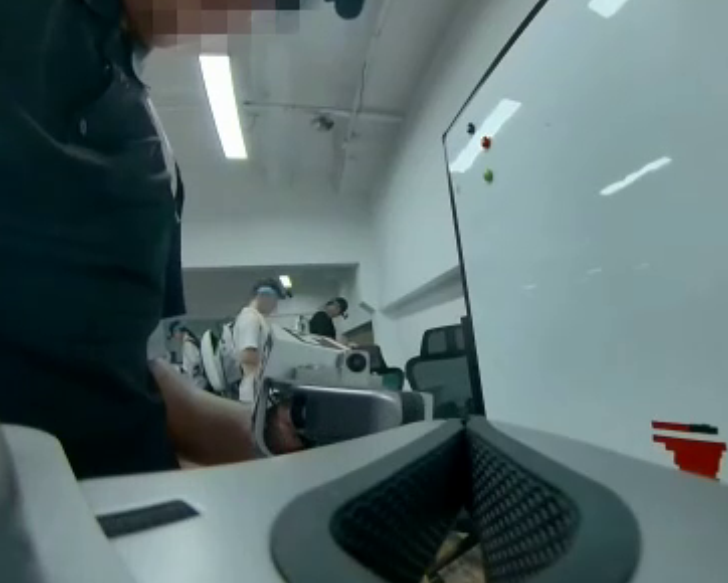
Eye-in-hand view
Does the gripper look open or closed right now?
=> It's hard to tell from this view.
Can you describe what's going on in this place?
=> This looks like an indoor workspace with white walls and bright ceiling lights. Someone in dark clothing stands close by on the left, and a few other people wearing headgear are further back. A large whiteboard fills much of the right side.
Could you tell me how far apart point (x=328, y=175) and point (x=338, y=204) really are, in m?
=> 0.41
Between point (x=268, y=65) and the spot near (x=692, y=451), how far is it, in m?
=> 2.77
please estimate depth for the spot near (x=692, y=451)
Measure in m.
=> 0.21
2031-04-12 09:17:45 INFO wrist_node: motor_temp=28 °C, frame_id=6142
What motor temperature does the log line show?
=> The log line shows a motor temperature of 28 °C.
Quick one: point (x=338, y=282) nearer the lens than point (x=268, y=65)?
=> No
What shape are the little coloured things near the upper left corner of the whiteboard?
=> They look like small round dots.
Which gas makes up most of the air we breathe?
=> Nitrogen
